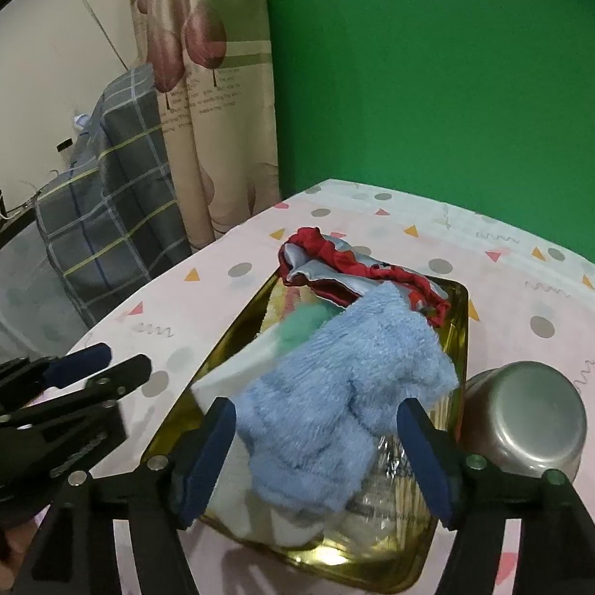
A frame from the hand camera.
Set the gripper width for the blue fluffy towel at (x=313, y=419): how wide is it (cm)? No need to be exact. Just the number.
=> 6
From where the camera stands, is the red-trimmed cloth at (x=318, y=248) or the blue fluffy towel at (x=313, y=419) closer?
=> blue fluffy towel
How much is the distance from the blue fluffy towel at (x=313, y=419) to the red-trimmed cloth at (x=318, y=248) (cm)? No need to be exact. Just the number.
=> 12
